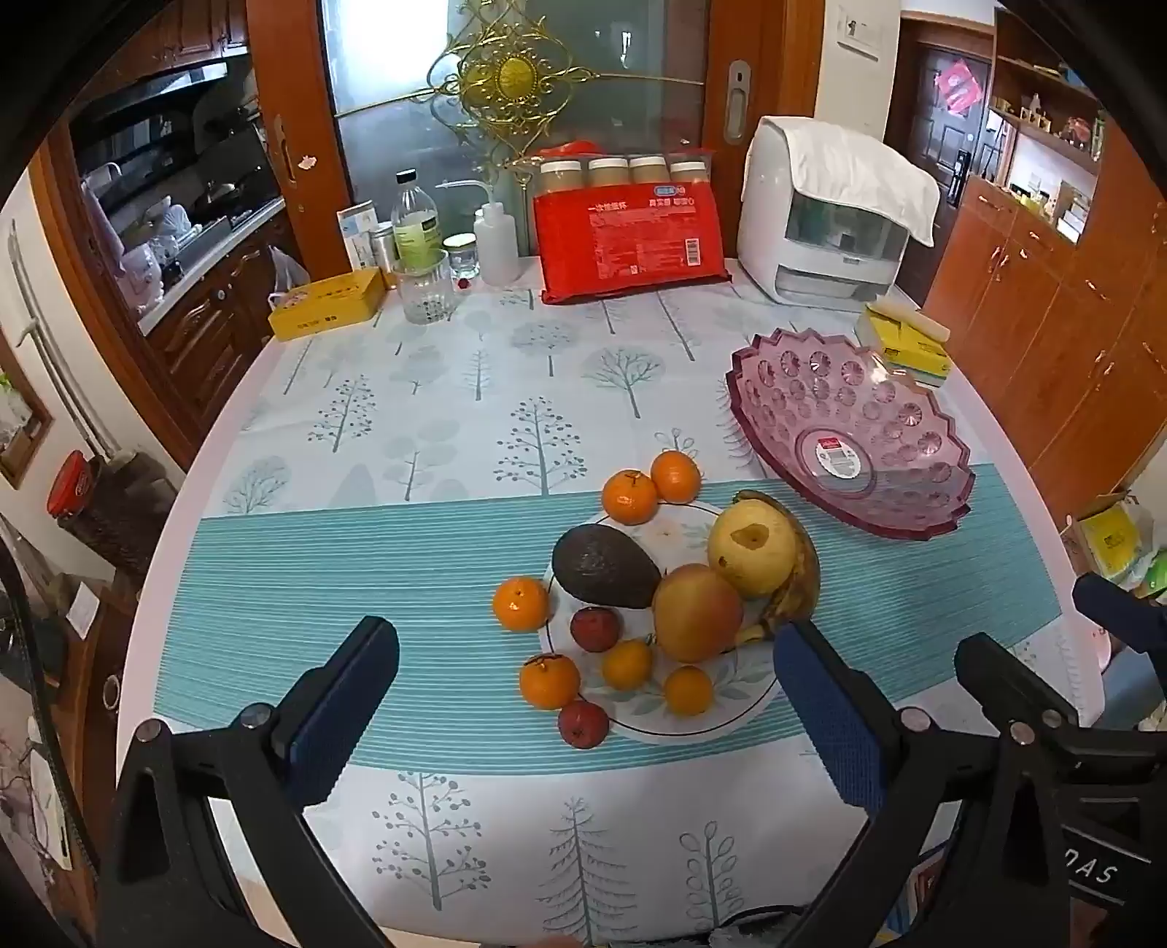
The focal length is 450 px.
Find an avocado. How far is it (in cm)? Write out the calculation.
Position in the image: (597, 561)
Edges: (592, 603), (619, 530)
Size in pixels = √((619 - 592)² + (603 - 530)²) = 78 px
Actual size ≈ 5.4 cm
Depth = focal length · actual size / size in pixels = 450 · 5.4 / 78 = 31.2 cm
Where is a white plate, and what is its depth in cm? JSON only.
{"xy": [675, 538], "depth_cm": 36.6}
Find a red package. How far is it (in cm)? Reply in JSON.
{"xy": [605, 241], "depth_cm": 52.8}
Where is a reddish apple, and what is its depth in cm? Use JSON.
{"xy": [585, 722], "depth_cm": 25.5}
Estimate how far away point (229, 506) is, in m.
0.389
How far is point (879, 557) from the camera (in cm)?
34.7
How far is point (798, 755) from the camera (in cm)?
25.5
